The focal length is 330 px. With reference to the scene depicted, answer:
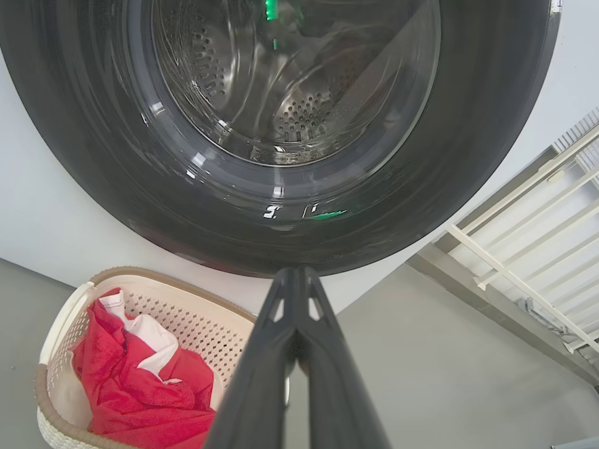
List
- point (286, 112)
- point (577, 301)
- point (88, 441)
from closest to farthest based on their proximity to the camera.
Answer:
1. point (88, 441)
2. point (286, 112)
3. point (577, 301)

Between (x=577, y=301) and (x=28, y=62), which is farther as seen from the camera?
(x=577, y=301)

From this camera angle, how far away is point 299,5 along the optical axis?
342mm

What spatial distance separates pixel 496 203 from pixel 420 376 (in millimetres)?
1104

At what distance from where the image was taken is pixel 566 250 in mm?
1800

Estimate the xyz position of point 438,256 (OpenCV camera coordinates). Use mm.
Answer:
(780, 183, 1847)

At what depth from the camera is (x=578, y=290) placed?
77.96 inches

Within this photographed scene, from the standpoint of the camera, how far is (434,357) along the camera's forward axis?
1211mm

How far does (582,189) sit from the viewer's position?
5.238 feet

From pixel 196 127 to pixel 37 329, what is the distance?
382mm

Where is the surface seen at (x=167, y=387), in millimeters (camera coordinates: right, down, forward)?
(-175, 219, 423)

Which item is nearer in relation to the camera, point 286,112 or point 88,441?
point 88,441

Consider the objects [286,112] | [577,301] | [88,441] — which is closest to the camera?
[88,441]

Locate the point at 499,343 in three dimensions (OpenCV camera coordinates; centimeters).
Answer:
(110.3, 65.9, 176.7)

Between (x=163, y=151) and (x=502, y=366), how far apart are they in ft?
6.02

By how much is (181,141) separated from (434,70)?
0.29 meters

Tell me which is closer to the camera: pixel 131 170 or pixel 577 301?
pixel 131 170

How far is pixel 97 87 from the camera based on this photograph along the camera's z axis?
0.33 meters

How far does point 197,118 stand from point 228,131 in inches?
1.56

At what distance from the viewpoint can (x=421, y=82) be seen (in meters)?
0.35

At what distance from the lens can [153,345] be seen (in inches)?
17.92

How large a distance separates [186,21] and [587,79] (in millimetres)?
447

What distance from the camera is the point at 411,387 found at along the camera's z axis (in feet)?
3.22
